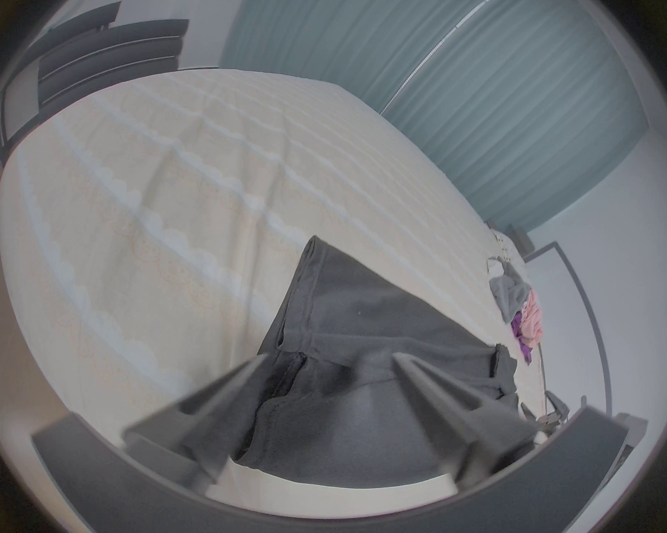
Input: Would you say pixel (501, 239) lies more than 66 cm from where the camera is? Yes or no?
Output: yes
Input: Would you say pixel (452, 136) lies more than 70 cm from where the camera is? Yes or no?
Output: yes
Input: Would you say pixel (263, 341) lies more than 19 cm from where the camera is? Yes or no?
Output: no
